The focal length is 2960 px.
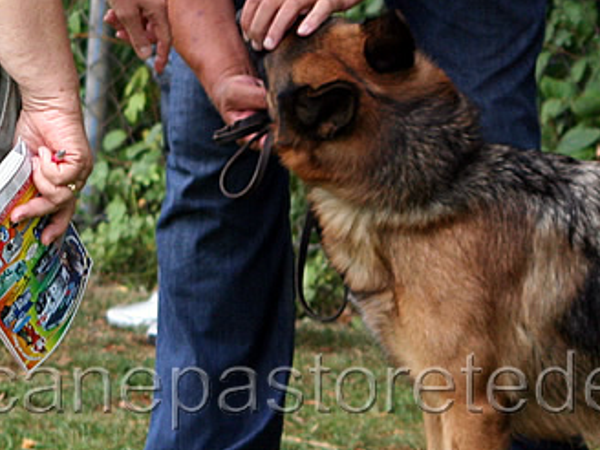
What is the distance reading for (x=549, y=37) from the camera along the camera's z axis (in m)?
14.2

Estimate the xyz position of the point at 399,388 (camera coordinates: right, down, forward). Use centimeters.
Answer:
(42, 69, 1253)

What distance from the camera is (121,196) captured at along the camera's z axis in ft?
53.5

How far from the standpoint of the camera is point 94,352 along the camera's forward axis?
529 inches

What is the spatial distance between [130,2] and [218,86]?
1.95ft

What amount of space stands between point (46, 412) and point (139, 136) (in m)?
5.71

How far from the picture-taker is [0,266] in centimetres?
479

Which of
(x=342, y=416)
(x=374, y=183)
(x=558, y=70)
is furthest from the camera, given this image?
(x=558, y=70)

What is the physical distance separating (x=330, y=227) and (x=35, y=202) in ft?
7.26

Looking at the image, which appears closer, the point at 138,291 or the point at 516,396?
the point at 516,396

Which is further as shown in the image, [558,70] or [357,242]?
[558,70]

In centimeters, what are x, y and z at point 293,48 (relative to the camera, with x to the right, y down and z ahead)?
(-1, -39, 659)

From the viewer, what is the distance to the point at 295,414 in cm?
1169

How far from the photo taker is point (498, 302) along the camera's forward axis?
678 centimetres

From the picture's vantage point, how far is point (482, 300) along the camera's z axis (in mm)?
6708

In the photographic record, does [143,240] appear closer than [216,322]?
No

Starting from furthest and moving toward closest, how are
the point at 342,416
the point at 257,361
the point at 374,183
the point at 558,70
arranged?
the point at 558,70 → the point at 342,416 → the point at 257,361 → the point at 374,183

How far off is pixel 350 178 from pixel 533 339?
0.59 m

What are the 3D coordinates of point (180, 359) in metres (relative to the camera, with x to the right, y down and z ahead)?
(-0.32, 0.36, 7.87)

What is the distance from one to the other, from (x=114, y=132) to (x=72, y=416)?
5236 mm

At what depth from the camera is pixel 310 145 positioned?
6.63 meters

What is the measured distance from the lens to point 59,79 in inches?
187

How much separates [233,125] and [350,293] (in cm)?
55
